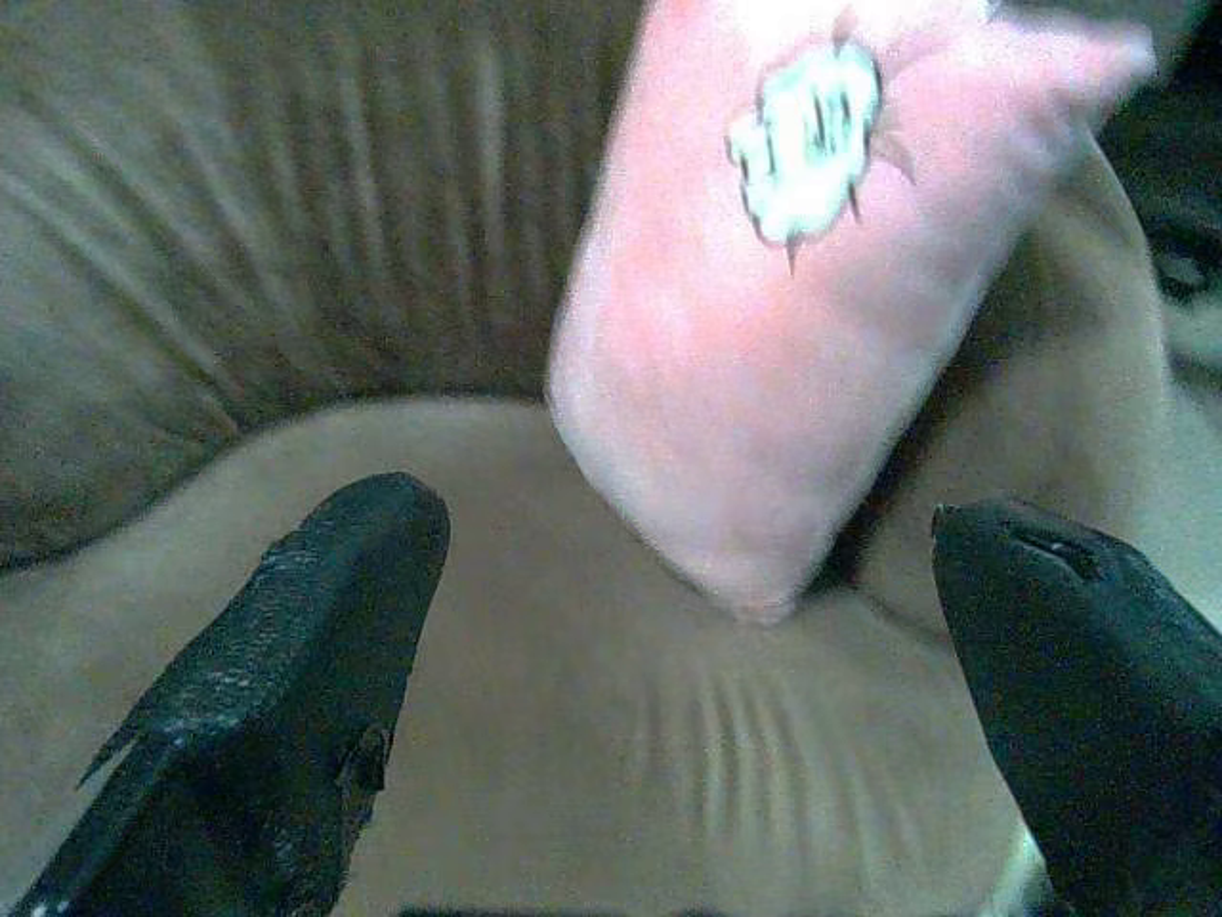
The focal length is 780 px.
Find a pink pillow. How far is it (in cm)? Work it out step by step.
Pixel: (736, 392)
Endpoints: (621, 109), (960, 336)
Span in the image = √((960 − 621)² + (336 − 109)²) = 408 px
Real span ≈ 23.2 cm
Depth = focal length × real span / span in the image = 780 × 23.2 / 408 = 44.4 cm
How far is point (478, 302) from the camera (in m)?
0.619
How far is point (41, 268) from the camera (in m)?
0.494
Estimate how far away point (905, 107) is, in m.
0.327
